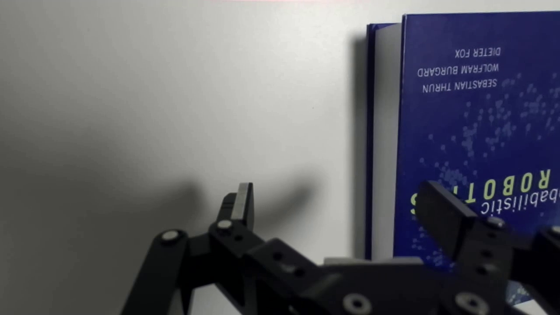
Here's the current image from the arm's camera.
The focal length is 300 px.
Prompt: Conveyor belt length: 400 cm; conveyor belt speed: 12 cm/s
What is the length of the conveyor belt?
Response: 400 cm

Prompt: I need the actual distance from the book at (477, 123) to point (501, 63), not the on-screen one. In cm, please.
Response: Approx. 4.1 cm.

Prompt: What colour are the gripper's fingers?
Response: The gripper's fingers are black.

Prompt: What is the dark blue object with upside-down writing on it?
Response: A book

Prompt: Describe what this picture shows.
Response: A black robot gripper is held over a pale surface, with a dark blue robotics book lying upside down on the right.

